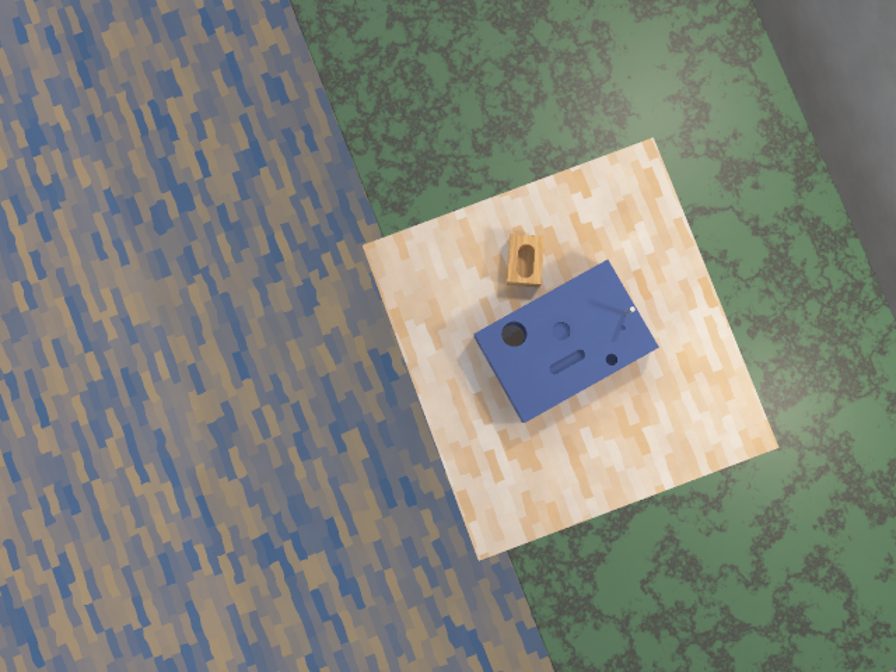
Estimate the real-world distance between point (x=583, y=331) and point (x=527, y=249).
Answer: 140 mm
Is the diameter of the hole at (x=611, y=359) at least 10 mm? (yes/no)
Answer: yes
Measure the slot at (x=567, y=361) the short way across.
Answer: 14 mm
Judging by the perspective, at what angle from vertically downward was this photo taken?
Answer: 5°
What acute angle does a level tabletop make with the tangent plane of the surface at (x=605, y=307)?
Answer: 0°
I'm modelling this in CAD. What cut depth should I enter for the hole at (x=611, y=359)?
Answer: 15 mm
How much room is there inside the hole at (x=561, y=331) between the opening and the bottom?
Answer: 7 mm
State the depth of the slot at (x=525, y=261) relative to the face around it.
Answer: 26 mm
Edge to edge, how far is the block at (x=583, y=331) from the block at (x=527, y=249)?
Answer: 15 mm
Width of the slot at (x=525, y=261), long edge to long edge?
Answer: 23 mm
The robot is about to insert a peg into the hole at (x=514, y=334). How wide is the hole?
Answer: 33 mm
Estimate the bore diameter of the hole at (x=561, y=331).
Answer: 24 mm
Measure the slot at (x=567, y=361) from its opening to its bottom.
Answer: 8 mm
